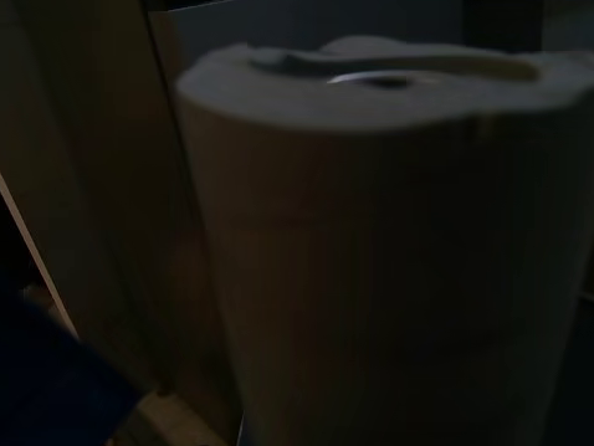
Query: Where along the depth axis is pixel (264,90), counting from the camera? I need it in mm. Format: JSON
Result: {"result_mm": 71}
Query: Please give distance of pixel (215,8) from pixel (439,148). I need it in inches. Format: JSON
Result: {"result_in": 20.1}
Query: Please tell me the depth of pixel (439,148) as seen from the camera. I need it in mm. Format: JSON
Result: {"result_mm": 59}
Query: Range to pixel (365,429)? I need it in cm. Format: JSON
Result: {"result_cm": 7.1}
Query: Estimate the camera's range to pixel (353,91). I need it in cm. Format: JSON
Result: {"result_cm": 7.1}
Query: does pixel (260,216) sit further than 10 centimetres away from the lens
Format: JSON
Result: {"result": false}
